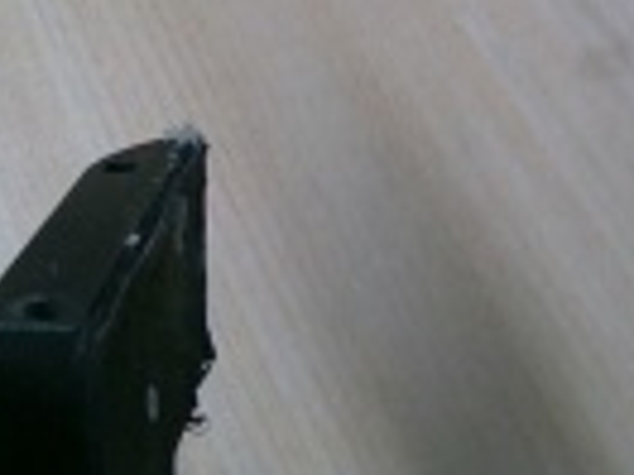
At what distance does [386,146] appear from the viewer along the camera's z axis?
15.5cm

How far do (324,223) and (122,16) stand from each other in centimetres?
4.6

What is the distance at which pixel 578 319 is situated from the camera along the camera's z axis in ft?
0.489

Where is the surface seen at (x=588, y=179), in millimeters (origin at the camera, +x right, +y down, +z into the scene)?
(40, -9, 151)

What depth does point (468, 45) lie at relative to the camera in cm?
15.6

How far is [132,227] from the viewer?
82 millimetres

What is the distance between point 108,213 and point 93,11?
86 mm

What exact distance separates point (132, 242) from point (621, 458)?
0.091 metres

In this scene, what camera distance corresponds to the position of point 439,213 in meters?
0.153

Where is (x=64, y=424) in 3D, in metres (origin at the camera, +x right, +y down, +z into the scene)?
(-0.017, 0.012, 0.071)

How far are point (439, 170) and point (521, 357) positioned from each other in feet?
0.096

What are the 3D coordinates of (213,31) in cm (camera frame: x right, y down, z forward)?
(-1.6, -3.2, 16.0)

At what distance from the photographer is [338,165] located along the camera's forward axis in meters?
0.155

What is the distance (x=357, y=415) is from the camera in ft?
0.492

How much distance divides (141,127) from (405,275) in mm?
46

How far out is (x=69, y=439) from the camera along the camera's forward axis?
7.2 cm

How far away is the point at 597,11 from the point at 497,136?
2.5 cm

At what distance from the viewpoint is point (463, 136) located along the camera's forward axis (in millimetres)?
154
